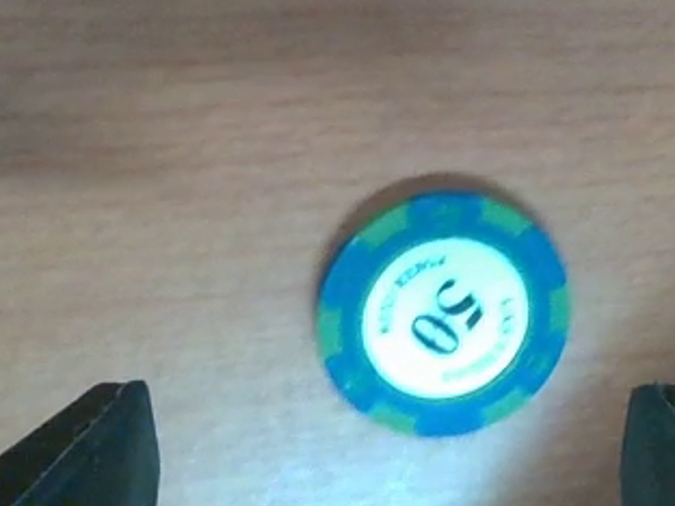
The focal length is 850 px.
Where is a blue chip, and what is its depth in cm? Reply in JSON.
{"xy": [444, 308], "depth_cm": 13.0}
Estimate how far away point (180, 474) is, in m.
0.132
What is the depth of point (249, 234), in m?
0.126
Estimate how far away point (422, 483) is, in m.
0.138
